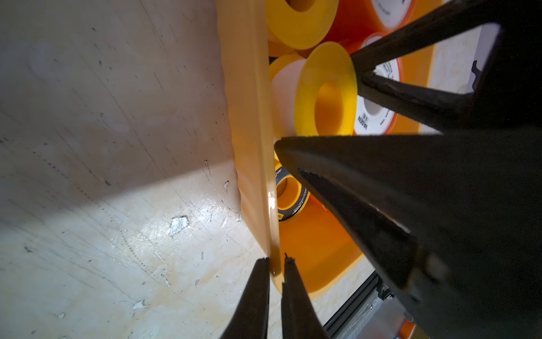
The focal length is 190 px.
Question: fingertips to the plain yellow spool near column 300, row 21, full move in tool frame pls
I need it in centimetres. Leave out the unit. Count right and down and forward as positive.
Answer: [+1.3, -10.4, +4.9]

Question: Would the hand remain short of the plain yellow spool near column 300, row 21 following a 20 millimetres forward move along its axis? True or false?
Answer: true

